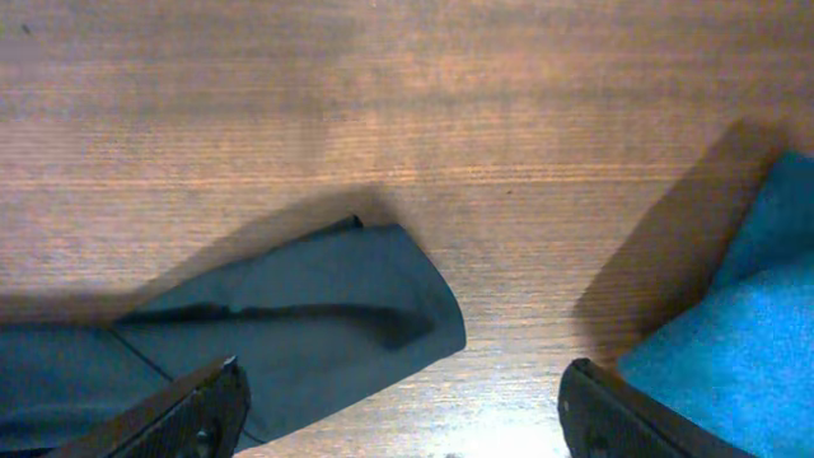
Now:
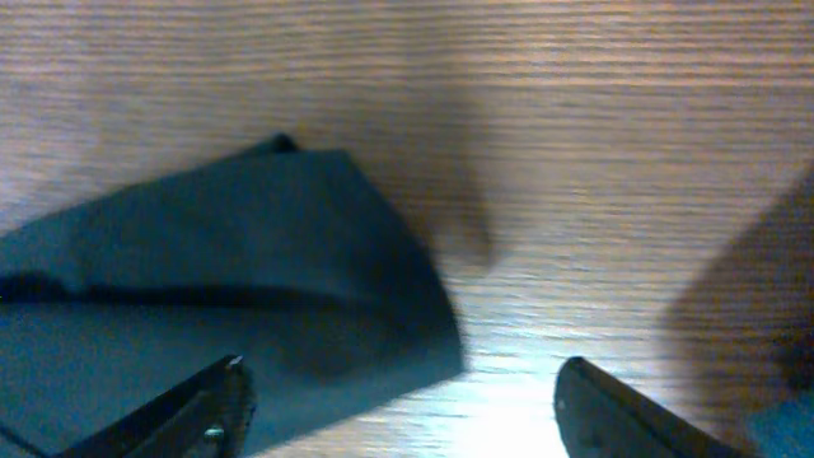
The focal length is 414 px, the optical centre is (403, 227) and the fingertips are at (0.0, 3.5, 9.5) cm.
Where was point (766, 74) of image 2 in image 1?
[611, 174]
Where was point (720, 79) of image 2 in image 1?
[587, 177]
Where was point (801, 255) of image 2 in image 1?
[644, 270]
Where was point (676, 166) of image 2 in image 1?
[569, 224]
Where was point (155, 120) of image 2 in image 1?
[273, 209]
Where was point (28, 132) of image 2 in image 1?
[194, 219]
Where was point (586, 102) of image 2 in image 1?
[519, 191]
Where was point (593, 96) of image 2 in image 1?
[522, 188]
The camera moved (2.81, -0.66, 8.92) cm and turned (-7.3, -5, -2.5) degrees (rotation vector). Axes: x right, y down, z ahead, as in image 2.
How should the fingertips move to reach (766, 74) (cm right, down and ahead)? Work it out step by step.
In image 1: (611, 174)
Lens distortion: small
Corrected for the turn = (611, 174) rotated by (7.3, 5, 2.5) degrees = (668, 126)
Disparity in x = 668 - 766 = -98 px
Pixels from centre = 668 - 403 = 265 px
Depth = (focal length · move right - pixels from centre · move ahead) / disparity = (414 · 2.81 - 265 · 8.92) / (-98) = (1163.34 - 2363.8) / (-98) = -1200.46 / (-98) = 12.2 cm
Right of the camera = (x - centre x) · depth / focal length = (766 - 403) · 12.2 / 414 = 10.7 cm
Down from the camera = (y - centre y) · depth / focal length = (74 - 227) · 12.2 / 414 = -4.5 cm
Offset = (right, down, depth) - fingertips = (10.7, -4.5, 12.2) - (0.0, 3.5, 9.5) = (10.7, -8.0, 2.7) cm
Between the fingers? no
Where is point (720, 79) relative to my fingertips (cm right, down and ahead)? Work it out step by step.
In image 1: (587, 177)
Lens distortion: small
Corrected for the turn = (587, 177) rotated by (7.3, 5, 2.5) degrees = (641, 128)
Disparity in x = 641 - 720 = -79 px
Pixels from centre = 641 - 403 = 238 px
Depth = (focal length · move right - pixels from centre · move ahead) / disparity = (414 · 2.81 - 238 · 8.92) / (-79) = (1163.34 - 2122.96) / (-79) = -959.62 / (-79) = 12.1 cm
Right of the camera ≈ 9.4 cm
Down from the camera ≈ -4.4 cm
Offset = (right, down, depth) - fingertips = (9.4, -4.4, 12.1) - (0.0, 3.5, 9.5) = (9.4, -7.9, 2.6) cm
Between the fingers? no
